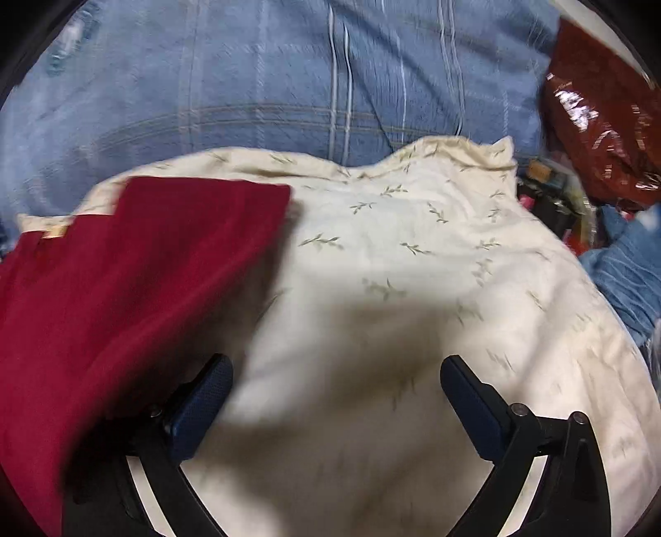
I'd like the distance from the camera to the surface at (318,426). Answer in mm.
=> The depth is 96 millimeters.
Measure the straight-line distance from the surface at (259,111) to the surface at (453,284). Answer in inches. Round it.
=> I'd say 9 inches.
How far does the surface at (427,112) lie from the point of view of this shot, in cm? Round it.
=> I'd estimate 20 centimeters.
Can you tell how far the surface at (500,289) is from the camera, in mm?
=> Around 138 millimeters.
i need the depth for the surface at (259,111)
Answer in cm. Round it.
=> Estimated at 19 centimeters.
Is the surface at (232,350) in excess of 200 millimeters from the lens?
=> Nope
